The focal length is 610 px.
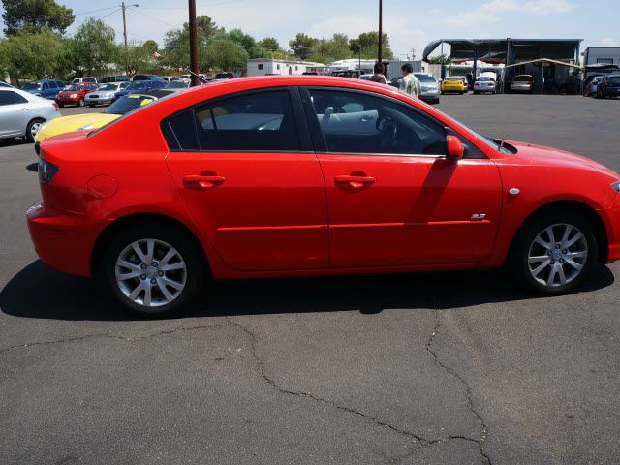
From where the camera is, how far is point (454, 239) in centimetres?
450

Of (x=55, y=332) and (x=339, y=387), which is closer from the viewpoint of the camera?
(x=339, y=387)

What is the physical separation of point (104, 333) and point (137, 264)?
53 cm

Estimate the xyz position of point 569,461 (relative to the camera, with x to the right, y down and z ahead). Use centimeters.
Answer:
(119, 106, 281)

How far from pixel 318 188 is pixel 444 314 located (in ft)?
4.35

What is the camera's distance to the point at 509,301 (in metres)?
4.73

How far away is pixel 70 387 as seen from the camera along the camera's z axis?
3.53 metres

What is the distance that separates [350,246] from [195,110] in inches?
58.1

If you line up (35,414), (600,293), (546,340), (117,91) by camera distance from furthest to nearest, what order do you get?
(117,91) > (600,293) > (546,340) > (35,414)

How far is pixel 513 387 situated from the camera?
347cm

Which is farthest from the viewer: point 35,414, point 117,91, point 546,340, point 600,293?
point 117,91

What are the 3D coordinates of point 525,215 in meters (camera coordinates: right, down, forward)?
(1.60, -0.13, 4.53)

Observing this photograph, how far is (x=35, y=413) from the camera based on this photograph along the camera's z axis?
3252 millimetres

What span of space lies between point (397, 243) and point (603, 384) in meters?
1.62

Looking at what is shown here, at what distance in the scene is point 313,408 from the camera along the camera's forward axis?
3.27m

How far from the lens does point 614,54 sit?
172 ft

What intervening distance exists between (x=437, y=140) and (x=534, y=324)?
148cm

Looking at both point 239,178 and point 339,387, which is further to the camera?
point 239,178

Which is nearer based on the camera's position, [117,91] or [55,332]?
[55,332]

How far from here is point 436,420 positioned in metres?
3.14

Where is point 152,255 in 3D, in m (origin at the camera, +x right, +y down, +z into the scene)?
(-1.12, 0.16, 4.34)

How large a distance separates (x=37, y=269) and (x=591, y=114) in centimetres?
2324

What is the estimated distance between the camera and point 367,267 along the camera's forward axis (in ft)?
14.8
